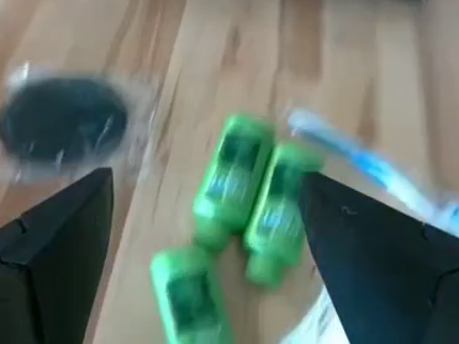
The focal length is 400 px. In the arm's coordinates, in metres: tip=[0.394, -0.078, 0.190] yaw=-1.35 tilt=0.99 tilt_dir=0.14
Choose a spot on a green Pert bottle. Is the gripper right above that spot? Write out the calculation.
Green Pert bottle: at (231, 181)
Spot straight below the gripper: (155, 320)
Offset right in the picture: about 0.046 m
Offset up in the picture: about 0.083 m
Picture right, in the arm's axes = (cos(yaw), sin(yaw)) = (cos(-1.35), sin(-1.35)) = (0.219, -0.976)
Picture up, in the arm's axes = (-sin(yaw), cos(yaw)) = (0.976, 0.219)
Move = offset right * picture right + offset up * picture up = 0.046 * (0.219, -0.976) + 0.083 * (0.976, 0.219) = (0.091, -0.027) m
Goal = tip + move = (0.394, -0.078) + (0.091, -0.027) = (0.485, -0.105) m
Length of the move = sqrt(0.091^2 + (-0.027)^2) = 0.095 m
Lined up (within 0.02 m)? 0.095 >= 0.02, so no
